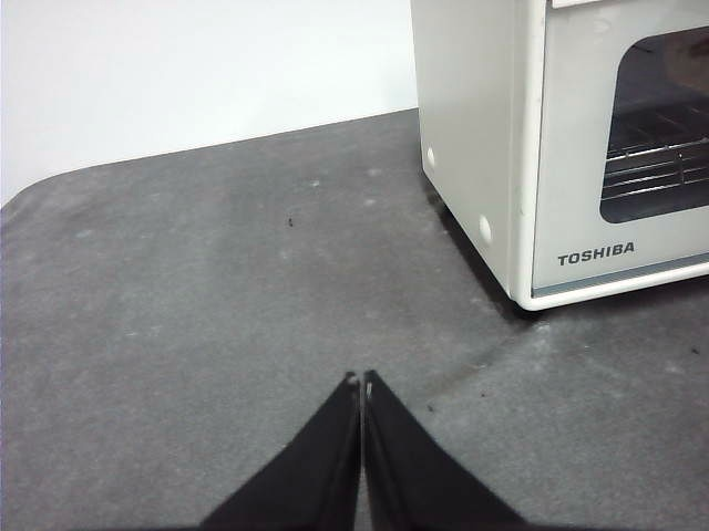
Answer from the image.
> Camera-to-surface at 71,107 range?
Approx. 0.633 metres
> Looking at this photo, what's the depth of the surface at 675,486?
Approx. 0.209 metres
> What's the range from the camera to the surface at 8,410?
Approx. 0.305 metres
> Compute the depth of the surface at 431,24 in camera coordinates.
Approx. 0.331 metres
